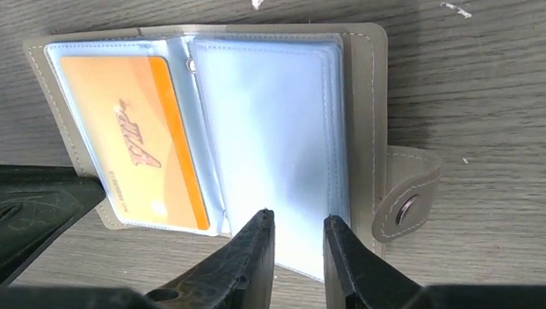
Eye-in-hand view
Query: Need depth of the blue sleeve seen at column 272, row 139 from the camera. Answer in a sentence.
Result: The blue sleeve seen at column 272, row 139 lies at roughly 15.0 cm from the camera.
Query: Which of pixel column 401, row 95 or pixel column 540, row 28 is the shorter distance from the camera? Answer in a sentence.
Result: Between pixel column 401, row 95 and pixel column 540, row 28, the one that comes first in depth is pixel column 540, row 28.
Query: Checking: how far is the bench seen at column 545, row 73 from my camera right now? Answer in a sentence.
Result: In camera coordinates, the bench seen at column 545, row 73 has a depth of 11.8 cm.
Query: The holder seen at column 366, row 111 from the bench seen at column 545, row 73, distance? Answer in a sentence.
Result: The vector from the holder seen at column 366, row 111 to the bench seen at column 545, row 73 has a length of 5.5 cm.
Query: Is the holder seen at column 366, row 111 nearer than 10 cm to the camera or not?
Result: No.
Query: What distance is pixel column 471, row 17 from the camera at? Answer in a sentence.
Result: The distance from the camera to pixel column 471, row 17 is 12.0 cm.
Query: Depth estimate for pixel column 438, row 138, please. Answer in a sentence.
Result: The distance between the lens and pixel column 438, row 138 is 14.1 cm.
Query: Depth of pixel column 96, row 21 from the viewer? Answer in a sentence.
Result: The camera is separated from pixel column 96, row 21 by 18.4 cm.
